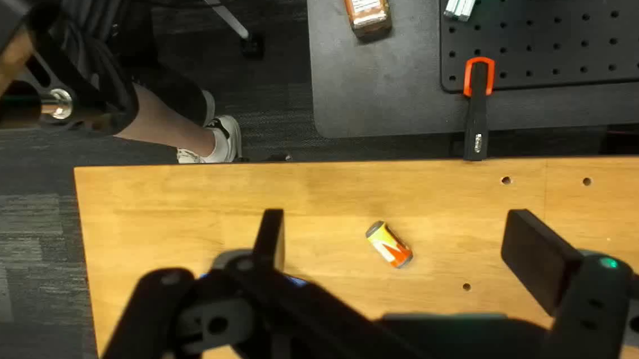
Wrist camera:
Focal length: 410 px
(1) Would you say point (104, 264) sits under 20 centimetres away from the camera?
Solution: nope
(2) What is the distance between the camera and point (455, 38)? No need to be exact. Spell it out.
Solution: forty-four centimetres
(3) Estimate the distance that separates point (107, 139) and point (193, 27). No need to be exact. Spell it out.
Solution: forty-eight centimetres
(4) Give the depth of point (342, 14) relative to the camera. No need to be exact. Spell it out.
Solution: forty-seven centimetres
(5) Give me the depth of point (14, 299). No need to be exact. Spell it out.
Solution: one hundred fifty-nine centimetres
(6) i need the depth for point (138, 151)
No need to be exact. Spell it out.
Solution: one hundred thirty-seven centimetres
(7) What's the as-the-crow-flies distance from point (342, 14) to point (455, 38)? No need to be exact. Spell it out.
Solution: thirteen centimetres
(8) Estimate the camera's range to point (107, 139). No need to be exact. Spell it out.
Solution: one hundred thirty-nine centimetres
